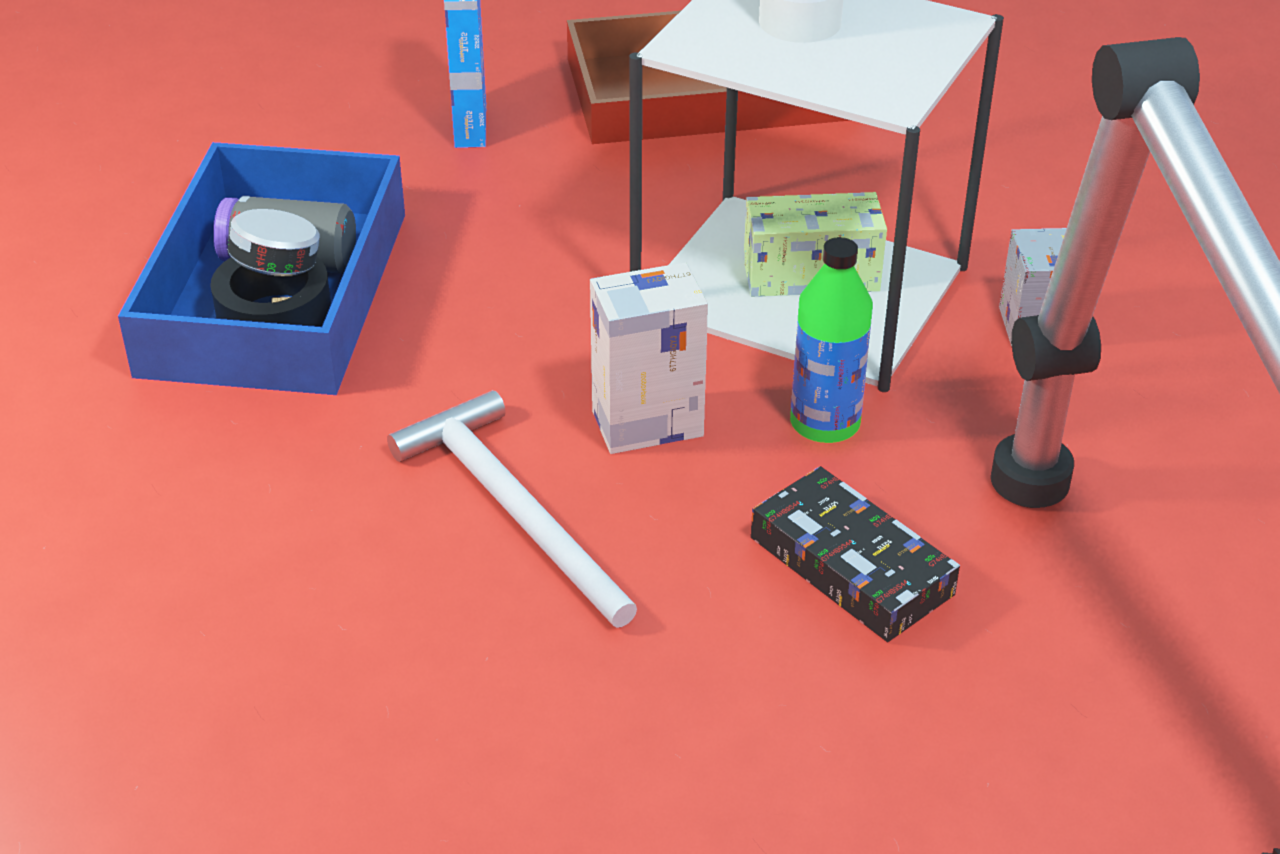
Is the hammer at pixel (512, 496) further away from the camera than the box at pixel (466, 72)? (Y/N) N
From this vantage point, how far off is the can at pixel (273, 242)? 1.79 m
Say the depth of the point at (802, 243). 1.85 m
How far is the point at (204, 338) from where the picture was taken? 1.75 m
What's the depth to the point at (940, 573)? 1.55 m
